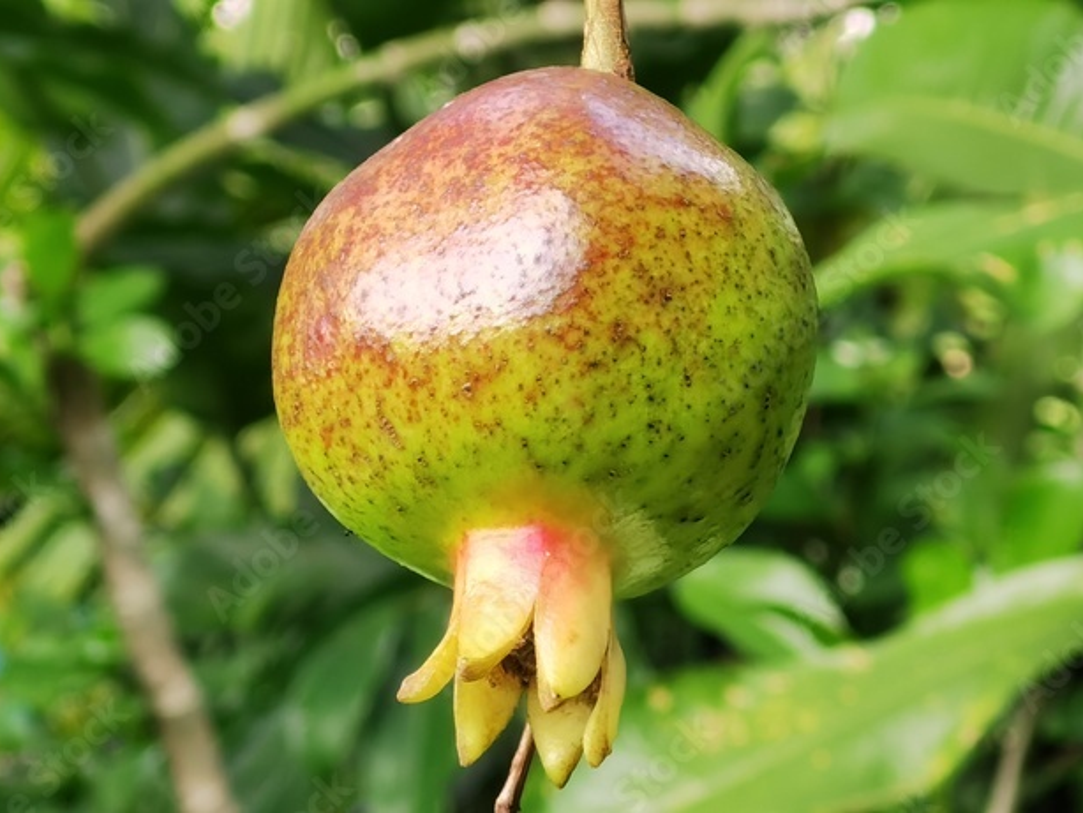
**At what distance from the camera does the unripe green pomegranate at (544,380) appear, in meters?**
about 0.296 m

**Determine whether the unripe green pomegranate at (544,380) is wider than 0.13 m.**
no

